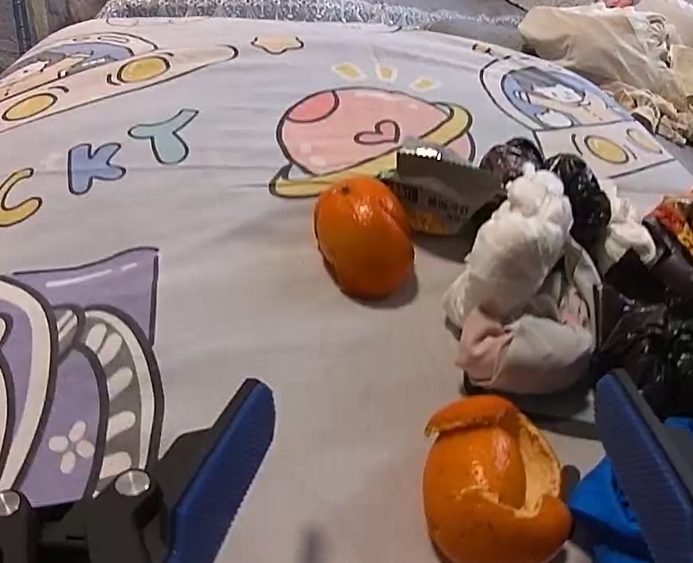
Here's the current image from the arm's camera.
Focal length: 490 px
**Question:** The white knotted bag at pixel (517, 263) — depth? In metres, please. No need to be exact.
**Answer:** About 0.18 m.

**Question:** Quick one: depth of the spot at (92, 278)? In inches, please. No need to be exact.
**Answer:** I'd estimate 8 in.

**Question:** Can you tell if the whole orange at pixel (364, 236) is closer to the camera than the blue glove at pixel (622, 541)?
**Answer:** No

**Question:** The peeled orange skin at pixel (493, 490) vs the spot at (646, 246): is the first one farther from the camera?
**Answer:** No

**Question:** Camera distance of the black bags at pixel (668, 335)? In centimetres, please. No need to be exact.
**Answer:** Looks like 16 cm.

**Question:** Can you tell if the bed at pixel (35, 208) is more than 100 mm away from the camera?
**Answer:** Yes

